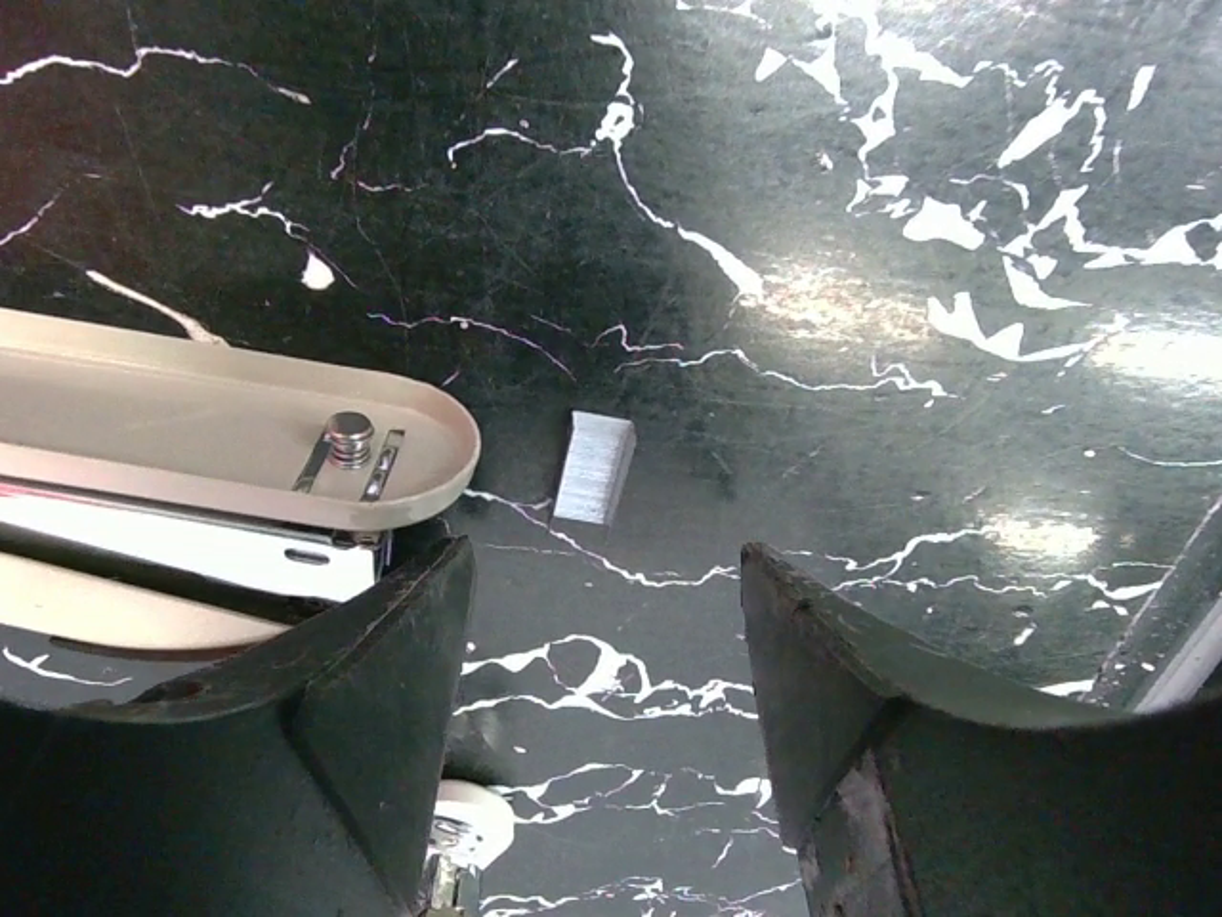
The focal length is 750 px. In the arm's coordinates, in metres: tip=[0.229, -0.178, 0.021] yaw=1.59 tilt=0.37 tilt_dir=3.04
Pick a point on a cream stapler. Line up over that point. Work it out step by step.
Cream stapler: at (264, 472)
Going straight down, the gripper lands at: (602, 524)
Error right in the image ≈ -0.054 m
Error up in the image ≈ 0.030 m
Image right, in the arm's axes = (cos(yaw), sin(yaw)) = (cos(1.59), sin(1.59)) = (-0.019, 1.000)
Image up, in the arm's axes = (-sin(yaw), cos(yaw)) = (-1.000, -0.019)
Move = error right × image right + error up × image up = -0.054 × (-0.019, 1.000) + 0.030 × (-1.000, -0.019) = (-0.029, -0.055) m
Target = tip + move = (0.229, -0.178) + (-0.029, -0.055) = (0.200, -0.233) m
Length of the move = √((-0.029)² + (-0.055)²) = 0.062 m
Already lined up (within 0.02 m)? 0.062 ≥ 0.02, so no
